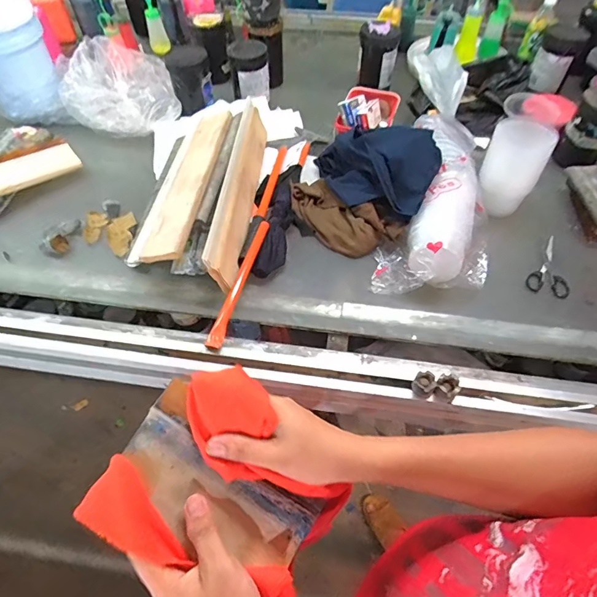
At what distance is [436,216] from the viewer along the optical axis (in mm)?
789

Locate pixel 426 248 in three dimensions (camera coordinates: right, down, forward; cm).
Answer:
(23.2, -9.1, 75.3)

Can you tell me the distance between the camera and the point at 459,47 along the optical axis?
46.70 inches

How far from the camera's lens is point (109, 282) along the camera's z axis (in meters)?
0.838

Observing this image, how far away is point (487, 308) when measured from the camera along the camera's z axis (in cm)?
77.8

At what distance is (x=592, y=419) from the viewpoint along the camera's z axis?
0.642 metres

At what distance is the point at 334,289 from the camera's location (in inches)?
32.74

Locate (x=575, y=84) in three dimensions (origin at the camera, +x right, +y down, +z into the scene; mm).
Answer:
(756, -585, 1138)

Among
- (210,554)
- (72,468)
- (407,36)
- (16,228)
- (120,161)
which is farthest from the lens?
(72,468)

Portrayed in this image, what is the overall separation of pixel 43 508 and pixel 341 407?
1.163 meters

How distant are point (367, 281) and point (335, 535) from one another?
84.8cm

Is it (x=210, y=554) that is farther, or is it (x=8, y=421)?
(x=8, y=421)

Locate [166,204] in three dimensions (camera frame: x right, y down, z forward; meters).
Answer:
(-0.270, -0.192, 0.854)

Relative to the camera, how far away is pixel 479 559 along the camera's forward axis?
0.330m

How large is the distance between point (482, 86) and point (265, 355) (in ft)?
2.926

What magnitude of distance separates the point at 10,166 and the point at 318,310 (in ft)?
2.571

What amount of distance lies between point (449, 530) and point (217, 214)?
25.56 inches

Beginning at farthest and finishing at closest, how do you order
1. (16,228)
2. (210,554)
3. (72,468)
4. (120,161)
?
(72,468) > (120,161) > (16,228) > (210,554)

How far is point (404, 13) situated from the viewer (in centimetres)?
119.6

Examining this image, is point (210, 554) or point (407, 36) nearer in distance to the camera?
point (210, 554)

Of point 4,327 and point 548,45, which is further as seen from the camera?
point 548,45

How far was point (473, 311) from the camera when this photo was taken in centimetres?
78.1

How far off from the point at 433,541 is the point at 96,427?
4.408 ft
